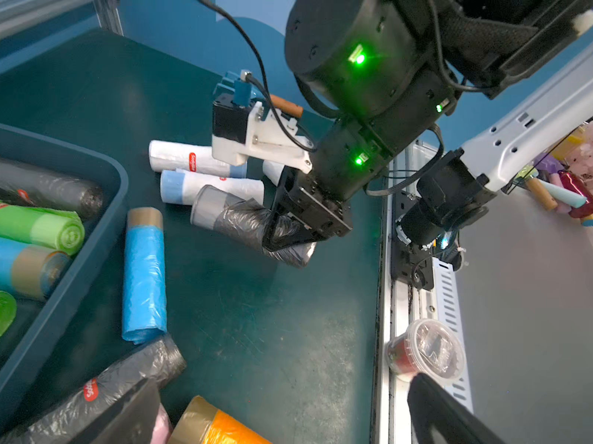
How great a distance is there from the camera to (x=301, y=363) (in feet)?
0.959

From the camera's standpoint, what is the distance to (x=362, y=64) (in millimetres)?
147

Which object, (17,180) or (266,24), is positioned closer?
(17,180)

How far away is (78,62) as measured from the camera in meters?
0.474

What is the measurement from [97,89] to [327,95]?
50.5 centimetres

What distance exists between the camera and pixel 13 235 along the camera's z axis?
24.0 centimetres

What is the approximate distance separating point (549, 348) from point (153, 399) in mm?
573

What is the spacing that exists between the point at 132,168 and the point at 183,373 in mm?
292

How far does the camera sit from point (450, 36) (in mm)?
154

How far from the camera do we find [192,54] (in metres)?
0.591

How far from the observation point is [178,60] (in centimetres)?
56.6

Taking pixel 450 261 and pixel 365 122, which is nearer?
pixel 365 122

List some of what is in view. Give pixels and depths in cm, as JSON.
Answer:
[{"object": "storage box", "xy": [46, 147], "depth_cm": 27.6}]

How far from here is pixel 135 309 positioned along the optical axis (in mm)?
238

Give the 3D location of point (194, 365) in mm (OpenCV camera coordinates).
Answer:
(-113, 149, 259)

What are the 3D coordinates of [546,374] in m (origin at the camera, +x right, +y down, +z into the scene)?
(0.373, 0.213, 0.381)

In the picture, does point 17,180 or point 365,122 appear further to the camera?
point 17,180

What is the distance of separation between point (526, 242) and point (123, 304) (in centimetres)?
72.2
